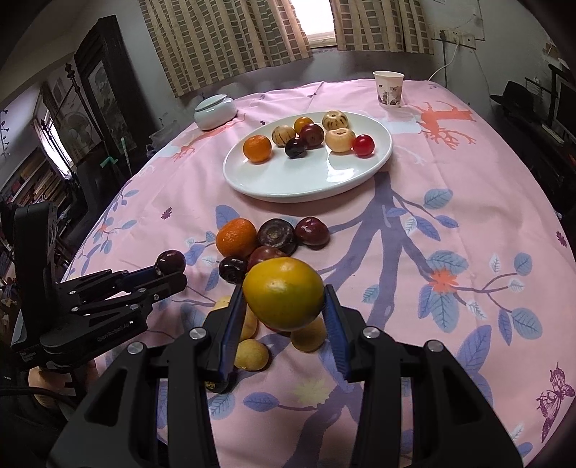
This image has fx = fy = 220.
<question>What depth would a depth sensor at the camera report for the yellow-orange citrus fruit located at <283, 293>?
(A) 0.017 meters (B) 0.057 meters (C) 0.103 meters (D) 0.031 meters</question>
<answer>(C) 0.103 meters</answer>
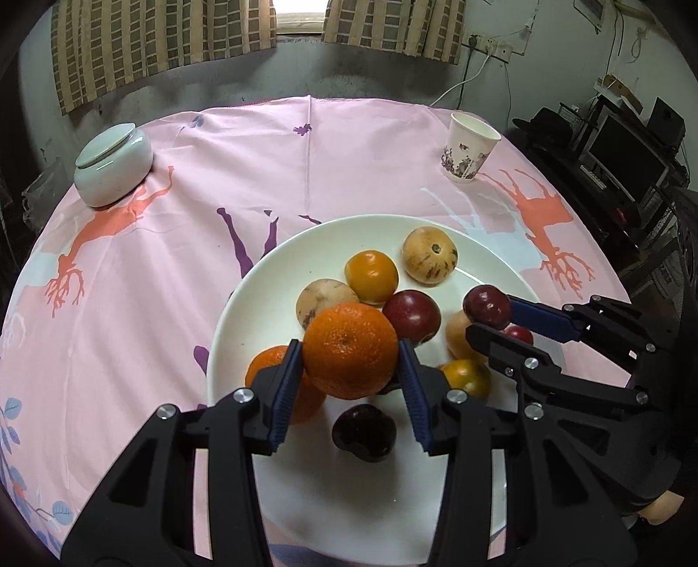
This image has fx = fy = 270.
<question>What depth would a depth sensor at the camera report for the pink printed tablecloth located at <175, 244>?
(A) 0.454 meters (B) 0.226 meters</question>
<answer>(B) 0.226 meters</answer>
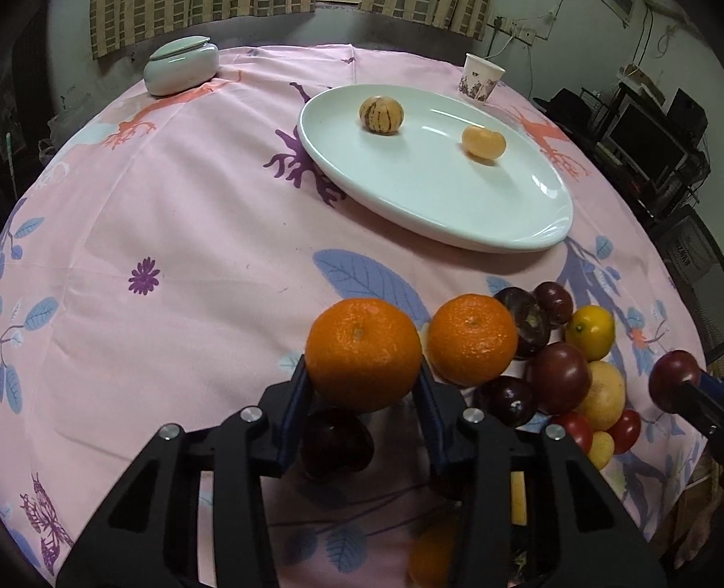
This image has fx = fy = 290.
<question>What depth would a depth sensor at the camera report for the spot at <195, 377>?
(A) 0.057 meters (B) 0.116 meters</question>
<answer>(B) 0.116 meters</answer>
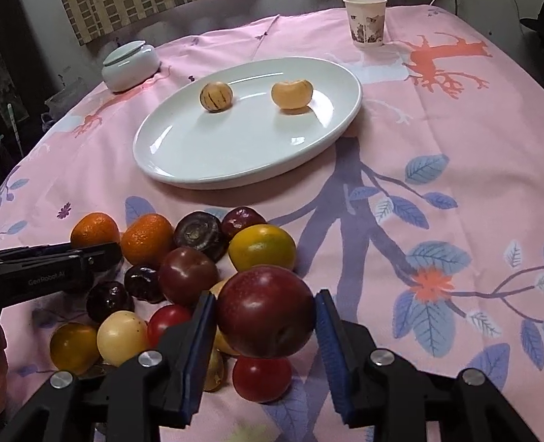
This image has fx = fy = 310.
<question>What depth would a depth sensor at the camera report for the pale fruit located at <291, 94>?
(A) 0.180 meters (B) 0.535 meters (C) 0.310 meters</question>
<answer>(C) 0.310 meters</answer>
